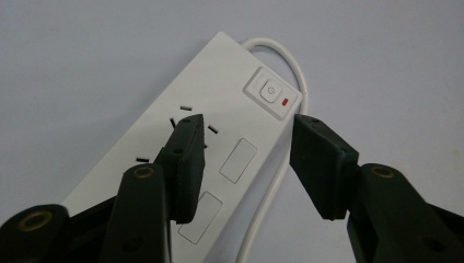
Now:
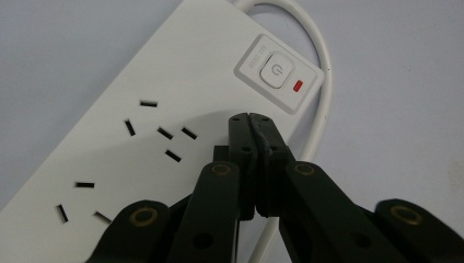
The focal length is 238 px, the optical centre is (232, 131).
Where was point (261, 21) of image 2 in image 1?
[258, 57]
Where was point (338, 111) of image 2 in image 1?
hidden
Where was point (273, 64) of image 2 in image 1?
[268, 86]
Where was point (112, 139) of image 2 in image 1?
[161, 130]
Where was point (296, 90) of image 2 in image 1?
[283, 105]
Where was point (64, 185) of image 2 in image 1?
[128, 159]
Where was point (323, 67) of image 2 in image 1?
[302, 91]
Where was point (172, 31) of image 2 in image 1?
[202, 61]
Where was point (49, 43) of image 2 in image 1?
[110, 64]
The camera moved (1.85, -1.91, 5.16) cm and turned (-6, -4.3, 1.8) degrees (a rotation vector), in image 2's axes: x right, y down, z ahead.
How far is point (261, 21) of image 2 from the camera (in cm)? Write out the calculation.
Same point in image 1: (258, 57)
Lens distortion: small
Without the rotation = (258, 57) rotated by (6, 4.3, -1.8) degrees = (275, 27)
Disparity in x = 275 - 261 = 14 px
Pixels from centre = 275 - 232 = 43 px
Depth = (focal length * move right - pixels from centre * move ahead) / disparity = (238 * 1.85 - 43 * 5.16) / 14 = (440.3 - 221.88) / 14 = 218.42 / 14 = 15.6 cm
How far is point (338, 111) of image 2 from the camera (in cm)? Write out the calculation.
Same point in image 1: hidden, so can't triangulate
Estimated depth ≈ 15.3 cm
